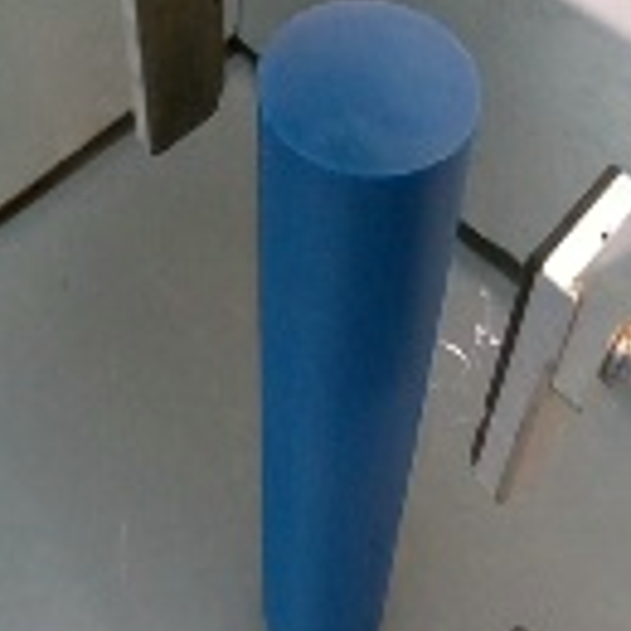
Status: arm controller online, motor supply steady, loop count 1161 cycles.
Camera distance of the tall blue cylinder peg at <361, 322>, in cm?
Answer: The tall blue cylinder peg at <361, 322> lies at roughly 15.3 centimetres from the camera.
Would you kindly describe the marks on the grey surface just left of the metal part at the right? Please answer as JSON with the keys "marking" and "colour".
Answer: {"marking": "small scuffs or scratches", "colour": "white"}
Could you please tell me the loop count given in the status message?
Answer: 1161 cycles
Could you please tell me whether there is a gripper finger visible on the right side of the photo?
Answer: Yes, a gripper finger is visible on the right side.
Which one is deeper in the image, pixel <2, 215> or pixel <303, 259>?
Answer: Between pixel <2, 215> and pixel <303, 259>, the one that lies farther from the camera is pixel <2, 215>.
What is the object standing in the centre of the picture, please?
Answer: A blue cylinder
